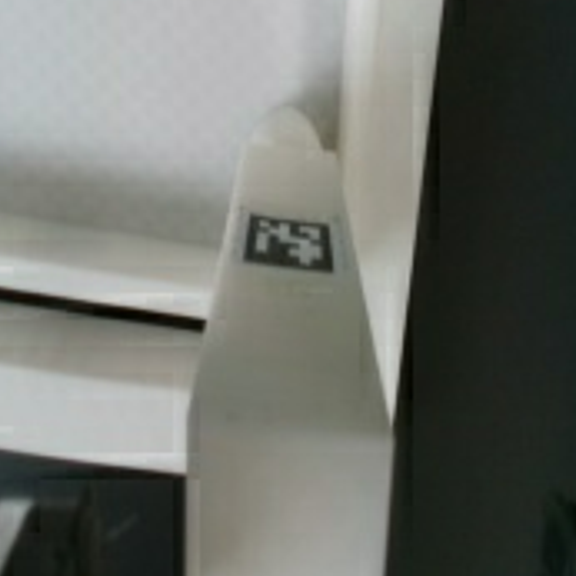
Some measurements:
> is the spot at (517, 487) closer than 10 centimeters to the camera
No
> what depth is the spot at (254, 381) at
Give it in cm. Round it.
9 centimeters
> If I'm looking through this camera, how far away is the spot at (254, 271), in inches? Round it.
5 inches
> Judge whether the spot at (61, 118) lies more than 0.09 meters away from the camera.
Yes
